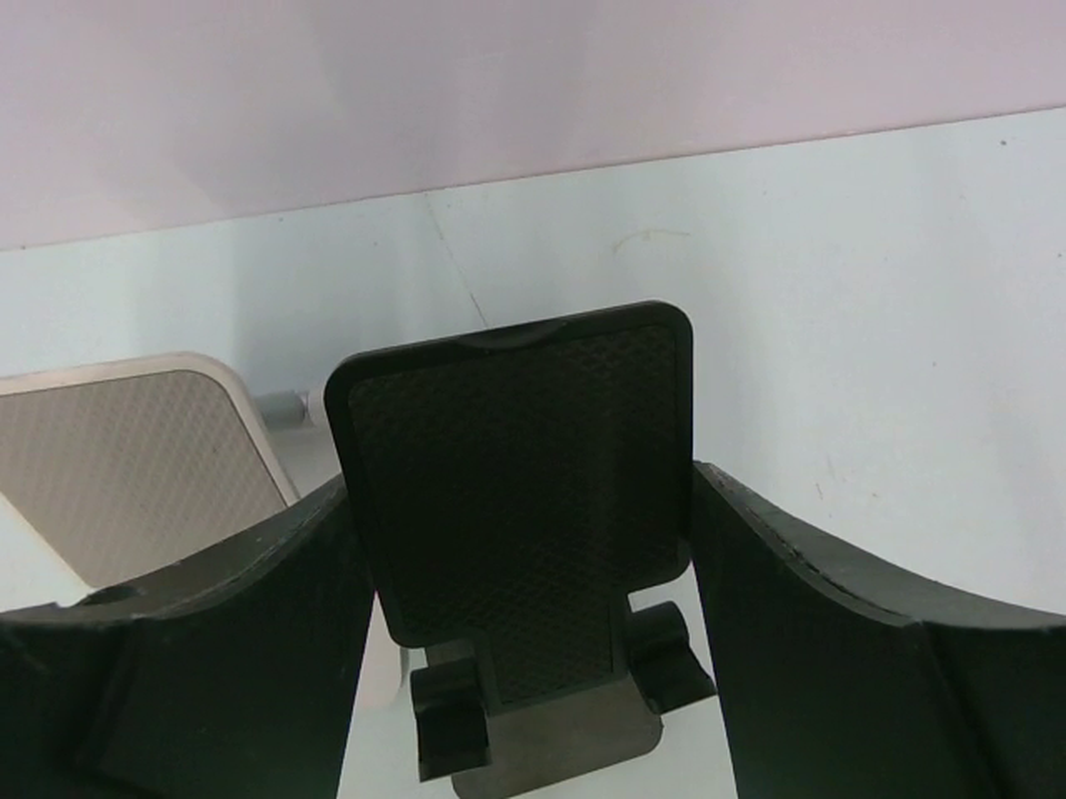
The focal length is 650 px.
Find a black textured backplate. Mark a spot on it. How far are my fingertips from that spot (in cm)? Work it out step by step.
Where the fingertips would meet: at (535, 477), depth ≈ 14.9 cm
Black textured backplate: at (517, 458), depth ≈ 12.7 cm
Ahead = object depth - fingertip depth = 12.7 - 14.9 = -2.2 cm
Right of the fingertips ≈ -0.3 cm
Down from the fingertips ≈ -0.6 cm
Total distance = √(ahead² + right² + down²) = √((-2.2)² + (-0.3)² + (-0.6)²) = 2.3 cm
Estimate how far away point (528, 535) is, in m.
0.135
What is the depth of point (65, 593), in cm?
23.5
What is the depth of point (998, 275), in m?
0.247
